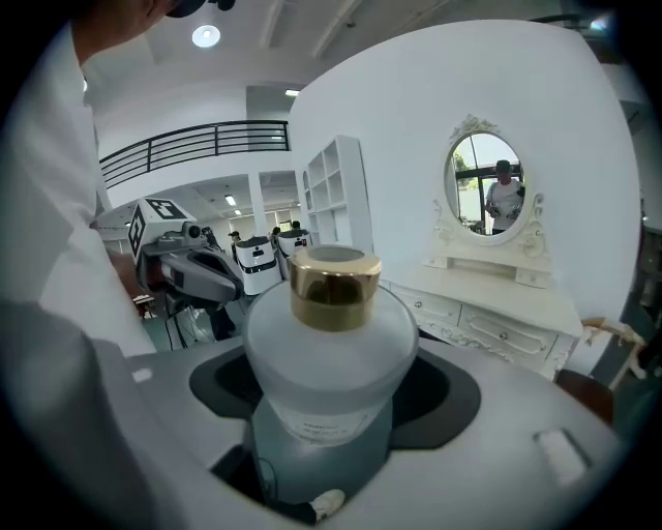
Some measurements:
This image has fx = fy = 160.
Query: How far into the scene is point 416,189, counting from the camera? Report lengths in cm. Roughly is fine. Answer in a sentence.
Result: The camera is separated from point 416,189 by 105cm.
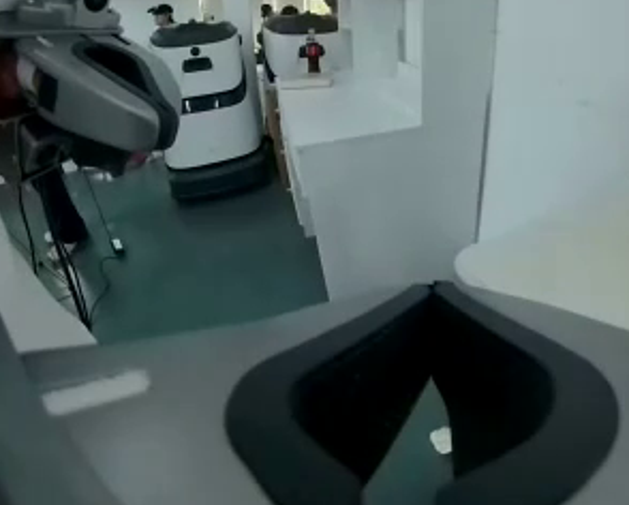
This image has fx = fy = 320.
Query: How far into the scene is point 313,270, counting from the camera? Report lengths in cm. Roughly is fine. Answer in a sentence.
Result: The camera is separated from point 313,270 by 165cm.
